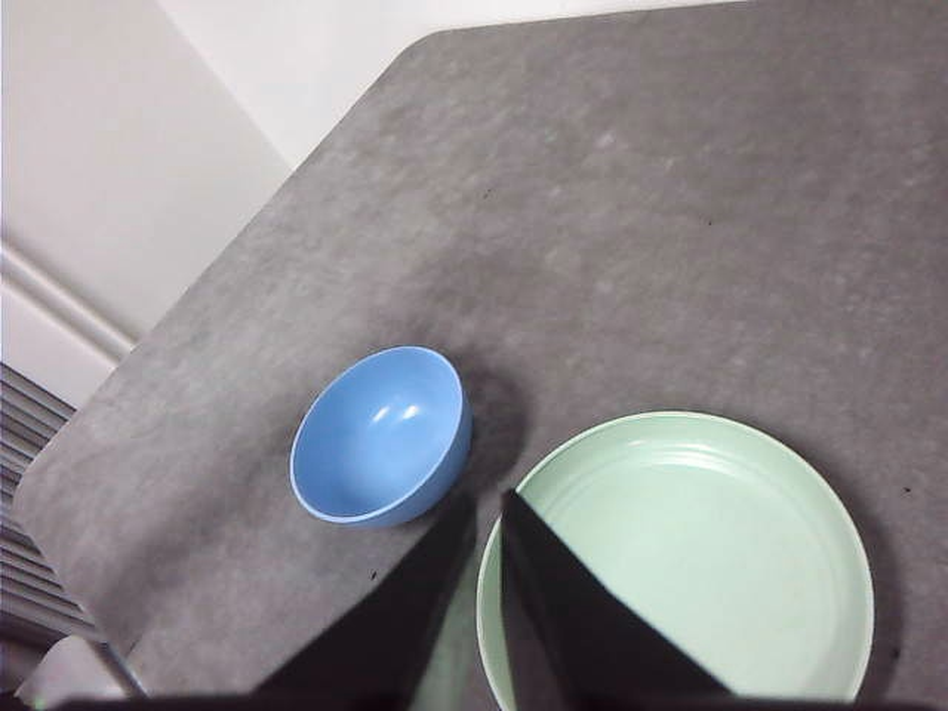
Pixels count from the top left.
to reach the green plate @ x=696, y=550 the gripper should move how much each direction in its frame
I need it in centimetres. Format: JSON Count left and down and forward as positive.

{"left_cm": -11.4, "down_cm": 15.9, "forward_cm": 19.6}

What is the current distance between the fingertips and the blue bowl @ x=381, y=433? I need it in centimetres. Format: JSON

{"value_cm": 40.0}

